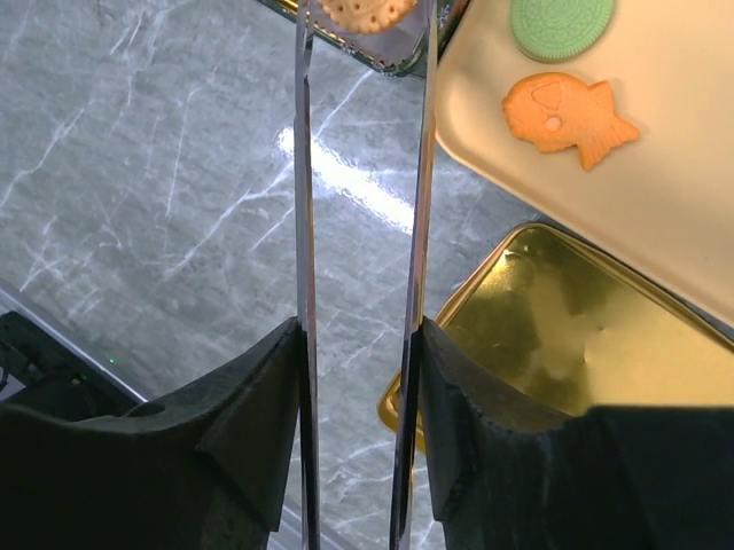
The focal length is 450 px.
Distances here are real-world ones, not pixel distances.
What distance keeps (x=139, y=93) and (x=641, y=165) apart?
0.313 meters

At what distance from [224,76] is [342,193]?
0.105m

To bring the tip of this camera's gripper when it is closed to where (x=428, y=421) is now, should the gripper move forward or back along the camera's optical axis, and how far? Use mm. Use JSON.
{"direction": "back", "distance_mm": 35}

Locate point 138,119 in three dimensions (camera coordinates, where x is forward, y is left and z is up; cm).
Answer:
(31.2, 16.6, 10.7)

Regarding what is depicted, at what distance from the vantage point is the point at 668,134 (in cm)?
21.6

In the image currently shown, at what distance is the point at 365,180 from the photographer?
0.275 metres

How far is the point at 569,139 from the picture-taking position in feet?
0.718

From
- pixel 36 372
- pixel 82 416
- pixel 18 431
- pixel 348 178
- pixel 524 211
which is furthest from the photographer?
pixel 36 372

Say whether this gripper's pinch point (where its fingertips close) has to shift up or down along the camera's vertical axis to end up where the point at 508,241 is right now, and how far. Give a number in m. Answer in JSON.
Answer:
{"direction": "up", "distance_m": 0.036}

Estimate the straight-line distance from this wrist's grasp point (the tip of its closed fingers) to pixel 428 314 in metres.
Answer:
0.147

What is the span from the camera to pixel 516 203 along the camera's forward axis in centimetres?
25.1

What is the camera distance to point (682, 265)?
0.232 m

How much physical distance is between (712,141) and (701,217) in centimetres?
3.6

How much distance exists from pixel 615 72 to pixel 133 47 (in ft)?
0.956

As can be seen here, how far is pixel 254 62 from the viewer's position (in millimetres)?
272

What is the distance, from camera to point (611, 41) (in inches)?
8.28

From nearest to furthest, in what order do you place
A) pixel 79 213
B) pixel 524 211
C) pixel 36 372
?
pixel 524 211
pixel 79 213
pixel 36 372

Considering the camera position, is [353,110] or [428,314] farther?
[428,314]

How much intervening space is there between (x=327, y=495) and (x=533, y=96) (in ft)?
1.099

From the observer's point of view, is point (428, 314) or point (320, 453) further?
point (320, 453)

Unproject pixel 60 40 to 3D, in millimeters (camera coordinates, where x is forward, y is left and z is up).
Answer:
(310, 220, 162)

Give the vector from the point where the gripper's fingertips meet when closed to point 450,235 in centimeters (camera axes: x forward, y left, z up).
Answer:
(12.0, -5.0, 4.1)

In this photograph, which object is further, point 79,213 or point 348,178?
point 79,213

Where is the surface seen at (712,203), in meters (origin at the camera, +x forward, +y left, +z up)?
(0.219, -0.166, 0.034)

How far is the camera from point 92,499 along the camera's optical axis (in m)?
0.046

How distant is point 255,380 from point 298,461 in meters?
0.313

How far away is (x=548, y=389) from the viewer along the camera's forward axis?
28.0 centimetres
